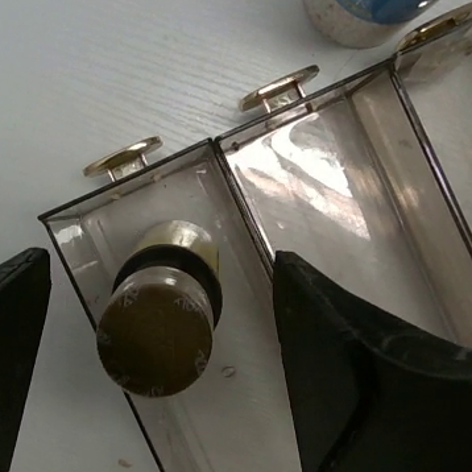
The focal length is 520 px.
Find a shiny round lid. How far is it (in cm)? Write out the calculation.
Location: (156, 323)
Opposite edges: (154, 266), (154, 396)
Apparent size = 396 - 266 = 130 px
Actual size: about 3.1 cm
Distance = focal length * actual size / apparent size = 520 * 3.1 / 130 = 12.4 cm
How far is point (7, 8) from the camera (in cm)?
28.0
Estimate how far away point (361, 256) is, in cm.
27.3
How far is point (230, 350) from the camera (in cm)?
27.5
